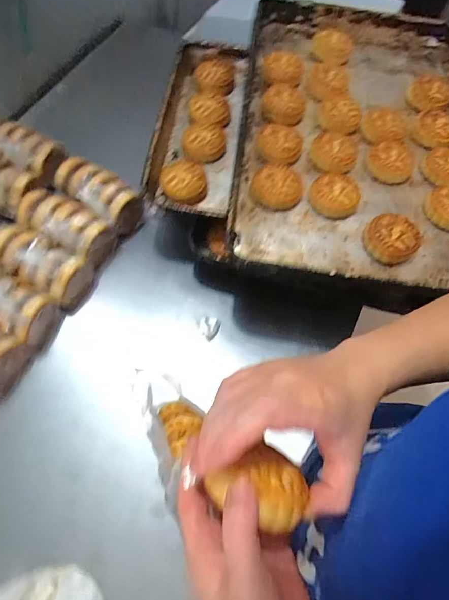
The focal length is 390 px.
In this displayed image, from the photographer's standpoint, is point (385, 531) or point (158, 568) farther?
point (158, 568)

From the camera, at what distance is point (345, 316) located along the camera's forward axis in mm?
650

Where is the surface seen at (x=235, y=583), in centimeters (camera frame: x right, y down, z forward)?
(0.7, 16.0, 22.0)

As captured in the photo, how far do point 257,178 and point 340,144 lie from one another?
0.500 ft

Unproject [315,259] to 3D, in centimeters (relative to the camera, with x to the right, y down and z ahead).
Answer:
(12.9, -5.8, 55.3)

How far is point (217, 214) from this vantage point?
586 mm

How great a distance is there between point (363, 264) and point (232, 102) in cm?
41.3

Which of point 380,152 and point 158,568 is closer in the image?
point 158,568

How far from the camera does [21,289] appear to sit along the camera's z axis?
1.897 ft

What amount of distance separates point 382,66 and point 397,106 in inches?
3.94

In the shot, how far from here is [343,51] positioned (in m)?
0.751

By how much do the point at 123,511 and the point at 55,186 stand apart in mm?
534

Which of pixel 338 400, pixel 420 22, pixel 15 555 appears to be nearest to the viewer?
pixel 338 400

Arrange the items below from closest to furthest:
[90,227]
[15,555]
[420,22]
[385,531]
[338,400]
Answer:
[338,400] < [385,531] < [15,555] < [90,227] < [420,22]

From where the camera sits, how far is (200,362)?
2.132 feet

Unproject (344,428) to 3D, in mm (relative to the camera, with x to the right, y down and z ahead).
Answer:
(83, 88, 268)

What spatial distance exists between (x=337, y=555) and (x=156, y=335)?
1.405 feet

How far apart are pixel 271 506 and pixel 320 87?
0.697 metres

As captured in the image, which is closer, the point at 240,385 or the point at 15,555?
the point at 240,385

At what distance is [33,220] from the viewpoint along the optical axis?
633mm

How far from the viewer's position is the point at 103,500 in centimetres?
53.1

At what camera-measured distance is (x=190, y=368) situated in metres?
0.648

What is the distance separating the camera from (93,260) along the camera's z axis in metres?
0.624
